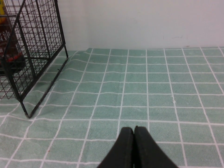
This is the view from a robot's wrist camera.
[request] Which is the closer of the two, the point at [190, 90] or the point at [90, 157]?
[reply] The point at [90, 157].
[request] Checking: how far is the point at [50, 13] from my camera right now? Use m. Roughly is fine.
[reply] 0.53 m.
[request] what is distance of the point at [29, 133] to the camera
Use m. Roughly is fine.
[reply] 0.35 m.
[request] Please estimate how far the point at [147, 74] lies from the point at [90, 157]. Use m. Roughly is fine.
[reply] 0.23 m.
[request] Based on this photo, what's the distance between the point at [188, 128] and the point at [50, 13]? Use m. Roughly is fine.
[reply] 0.41 m.
